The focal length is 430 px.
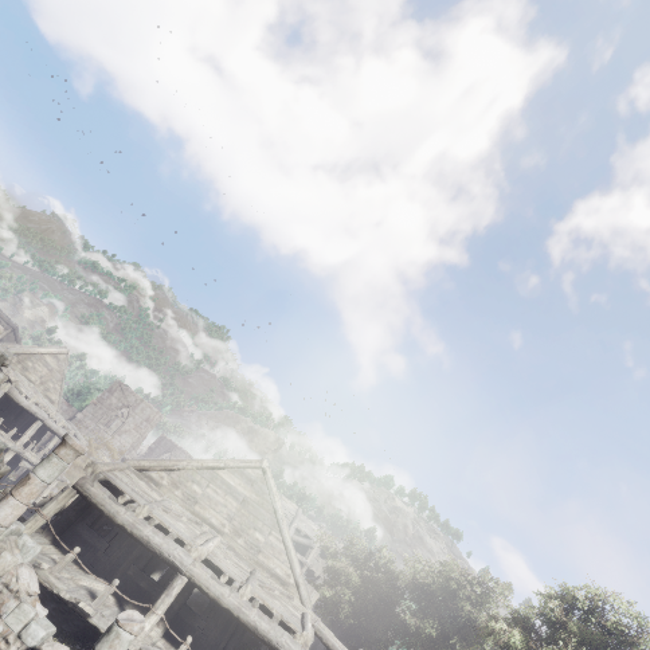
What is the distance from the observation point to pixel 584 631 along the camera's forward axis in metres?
12.8

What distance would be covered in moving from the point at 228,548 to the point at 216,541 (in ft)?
3.04

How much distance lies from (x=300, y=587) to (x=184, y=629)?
12.9 ft

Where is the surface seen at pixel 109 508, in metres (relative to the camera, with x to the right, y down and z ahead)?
(-6.69, 5.77, 13.94)

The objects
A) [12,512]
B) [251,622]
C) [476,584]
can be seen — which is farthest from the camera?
[476,584]

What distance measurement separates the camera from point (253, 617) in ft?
43.1

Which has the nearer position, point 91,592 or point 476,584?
point 91,592

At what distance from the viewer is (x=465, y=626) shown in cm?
2314

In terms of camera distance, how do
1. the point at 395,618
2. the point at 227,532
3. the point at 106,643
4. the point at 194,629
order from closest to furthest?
the point at 106,643 < the point at 194,629 < the point at 227,532 < the point at 395,618

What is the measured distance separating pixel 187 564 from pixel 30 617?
397cm

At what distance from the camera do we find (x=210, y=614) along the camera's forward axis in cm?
1486

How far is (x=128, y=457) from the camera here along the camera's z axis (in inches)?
1737

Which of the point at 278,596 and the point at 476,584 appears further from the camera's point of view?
the point at 476,584

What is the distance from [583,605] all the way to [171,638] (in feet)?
43.4

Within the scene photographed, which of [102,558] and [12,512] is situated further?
[102,558]

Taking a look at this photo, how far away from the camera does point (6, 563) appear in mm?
10885

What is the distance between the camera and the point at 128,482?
50.5 ft

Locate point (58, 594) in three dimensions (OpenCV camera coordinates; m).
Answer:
(-7.35, 7.50, 12.47)

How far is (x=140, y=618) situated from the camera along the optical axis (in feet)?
29.7

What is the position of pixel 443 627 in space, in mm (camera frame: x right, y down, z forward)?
(6497, 16359, 23068)

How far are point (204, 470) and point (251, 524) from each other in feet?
9.06

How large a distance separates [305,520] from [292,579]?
2219 centimetres

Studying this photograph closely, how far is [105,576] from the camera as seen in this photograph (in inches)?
581
